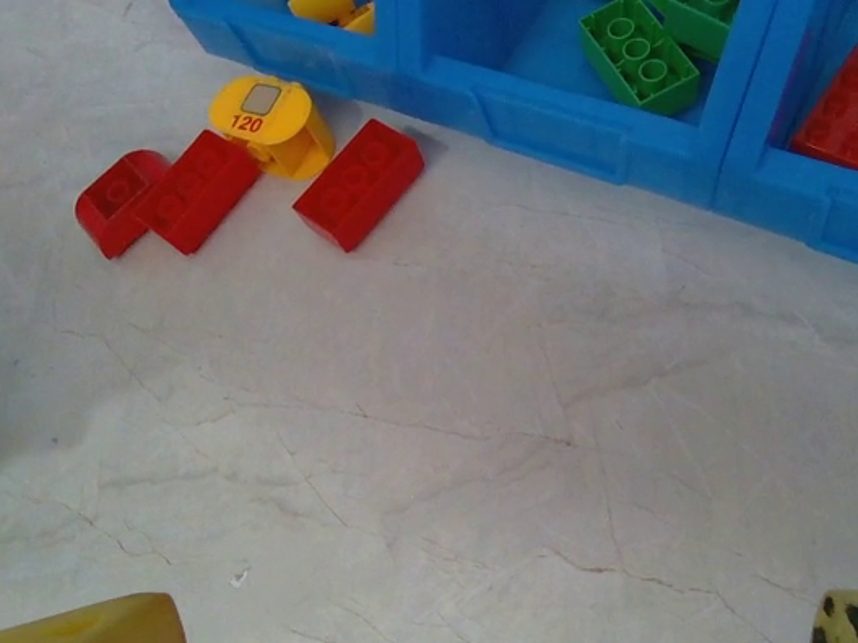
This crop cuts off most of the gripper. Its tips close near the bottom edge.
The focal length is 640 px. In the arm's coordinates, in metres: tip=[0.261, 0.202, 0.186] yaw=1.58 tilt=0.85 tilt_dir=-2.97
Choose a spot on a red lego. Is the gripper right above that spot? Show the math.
Red lego: pixel (376, 168)
Where the gripper would land: (573, 632)
Gap right in the picture ≈ -0.085 m
Gap up in the picture ≈ 0.219 m
Picture right, in the arm's axes = (cos(yaw), sin(yaw)) = (cos(1.58), sin(1.58)) = (-0.009, 1.000)
Picture up, in the arm's axes = (-sin(yaw), cos(yaw)) = (-1.000, -0.009)
Move = gap right × picture right + gap up × picture up = -0.085 × (-0.009, 1.000) + 0.219 × (-1.000, -0.009) = (-0.218, -0.087) m
New position = tip + move = (0.261, 0.202) + (-0.218, -0.087) = (0.043, 0.115) m
Length of the move = √((-0.218)² + (-0.087)²) = 0.235 m
Lined up (within 0.02 m)? 0.235 ≥ 0.02, so no
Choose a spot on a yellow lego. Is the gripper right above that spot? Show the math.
Yellow lego: pixel (268, 114)
Where the gripper would land: (573, 632)
Gap right in the picture ≈ -0.143 m
Gap up in the picture ≈ 0.255 m
Picture right, in the arm's axes = (cos(yaw), sin(yaw)) = (cos(1.58), sin(1.58)) = (-0.009, 1.000)
Picture up, in the arm's axes = (-sin(yaw), cos(yaw)) = (-1.000, -0.009)
Move = gap right × picture right + gap up × picture up = -0.143 × (-0.009, 1.000) + 0.255 × (-1.000, -0.009) = (-0.254, -0.145) m
New position = tip + move = (0.261, 0.202) + (-0.254, -0.145) = (0.007, 0.057) m
Length of the move = √((-0.254)² + (-0.145)²) = 0.292 m
Lined up (within 0.02 m)? 0.292 ≥ 0.02, so no
